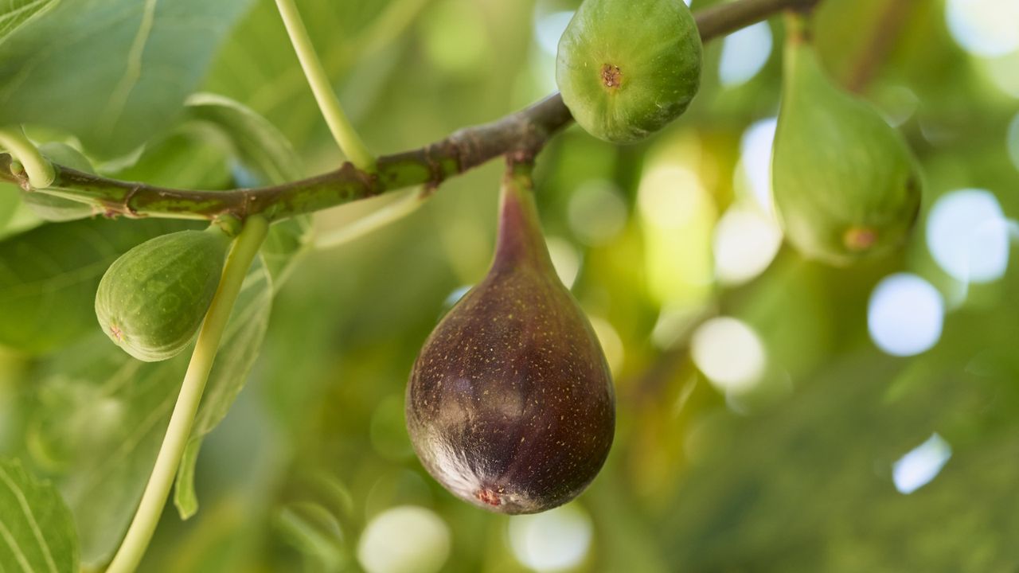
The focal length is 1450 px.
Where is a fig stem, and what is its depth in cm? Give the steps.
Pixel: (520, 221)
Edge pixels: (513, 158), (524, 263)
Apparent span = sqrt((524 - 513)^2 + (263 - 158)^2) = 106 px
Real span: about 2.3 cm
Distance from the camera = focal length * real span / apparent span = 1450 * 2.3 / 106 = 31.5 cm
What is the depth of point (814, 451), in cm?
43.8
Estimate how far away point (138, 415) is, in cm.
35.0
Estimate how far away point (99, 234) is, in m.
0.342
